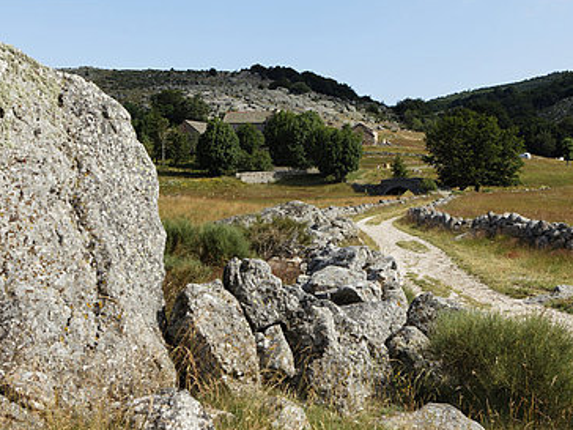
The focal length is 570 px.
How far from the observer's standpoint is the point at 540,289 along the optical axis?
55.8ft

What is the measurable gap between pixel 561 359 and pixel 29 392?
595 centimetres

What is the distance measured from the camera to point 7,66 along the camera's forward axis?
245 inches

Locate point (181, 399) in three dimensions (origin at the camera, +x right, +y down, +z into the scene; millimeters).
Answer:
(-892, 1594, 5094)

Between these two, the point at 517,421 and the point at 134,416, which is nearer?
the point at 134,416

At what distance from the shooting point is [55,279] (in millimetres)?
5921

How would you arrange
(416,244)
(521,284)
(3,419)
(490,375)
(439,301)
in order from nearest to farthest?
(3,419)
(490,375)
(439,301)
(521,284)
(416,244)

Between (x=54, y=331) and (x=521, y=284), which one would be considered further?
(x=521, y=284)

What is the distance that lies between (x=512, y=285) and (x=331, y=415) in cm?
1322

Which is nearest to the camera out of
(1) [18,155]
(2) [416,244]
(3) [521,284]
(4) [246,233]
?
(1) [18,155]

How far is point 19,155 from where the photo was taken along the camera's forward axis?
604cm

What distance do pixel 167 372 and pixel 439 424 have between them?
9.97 feet

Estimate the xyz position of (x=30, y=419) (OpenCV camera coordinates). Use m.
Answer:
(-2.16, 1.74, 5.14)

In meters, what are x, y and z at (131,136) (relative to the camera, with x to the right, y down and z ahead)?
(-1.89, -0.97, 7.17)

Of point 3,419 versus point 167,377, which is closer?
point 3,419

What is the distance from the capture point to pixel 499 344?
7.29m

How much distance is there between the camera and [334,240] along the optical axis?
23737 millimetres

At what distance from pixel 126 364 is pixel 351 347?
2.84 metres

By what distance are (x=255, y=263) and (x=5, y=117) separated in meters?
3.39

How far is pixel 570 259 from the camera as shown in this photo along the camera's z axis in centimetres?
2031

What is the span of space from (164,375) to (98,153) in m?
2.61

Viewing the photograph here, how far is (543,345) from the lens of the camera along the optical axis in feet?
23.1

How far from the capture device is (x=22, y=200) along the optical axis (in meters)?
5.92
